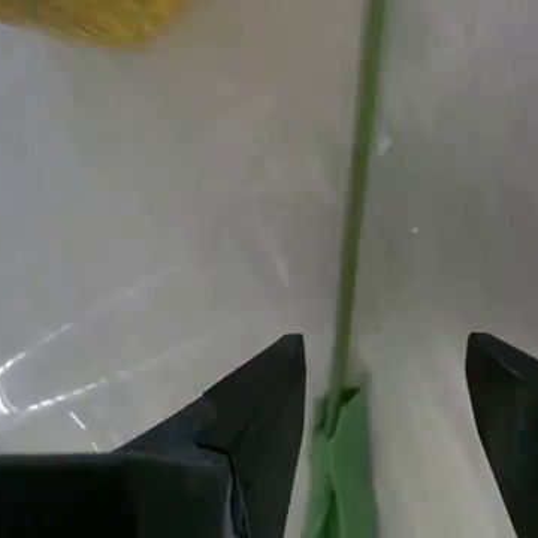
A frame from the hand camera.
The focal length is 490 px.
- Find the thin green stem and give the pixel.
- (x=351, y=256)
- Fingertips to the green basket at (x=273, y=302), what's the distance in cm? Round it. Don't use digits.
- No green basket in this image
